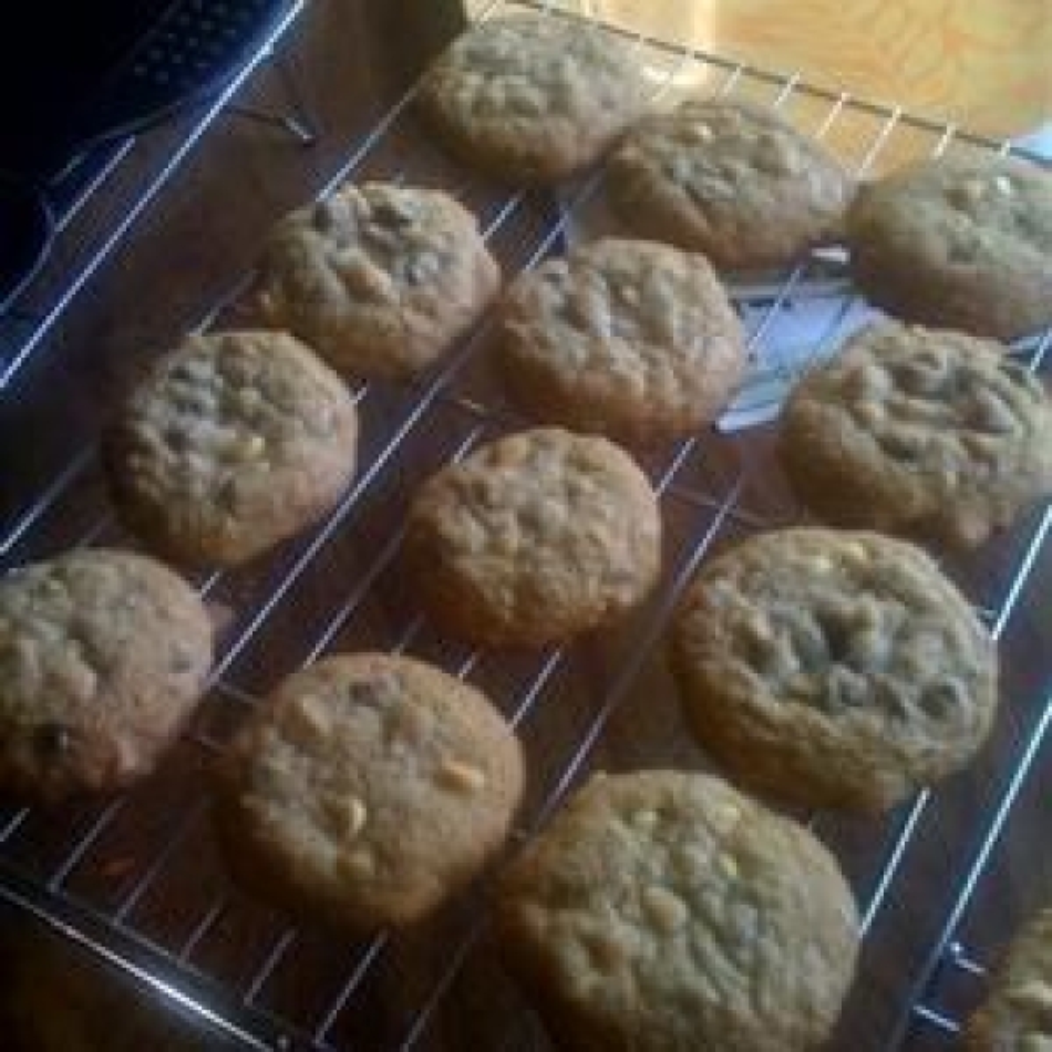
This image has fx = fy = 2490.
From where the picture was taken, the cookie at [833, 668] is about 55.2 cm away.
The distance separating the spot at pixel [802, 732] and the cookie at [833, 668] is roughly 1.7 cm.
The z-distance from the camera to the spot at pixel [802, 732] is 54.4 cm.
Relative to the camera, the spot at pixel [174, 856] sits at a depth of 57.3 cm.
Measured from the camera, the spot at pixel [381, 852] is 53.2 cm away.
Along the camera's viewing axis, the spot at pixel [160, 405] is 60.0 cm out.
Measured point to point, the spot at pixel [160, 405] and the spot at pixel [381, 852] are 13.3 cm apart.
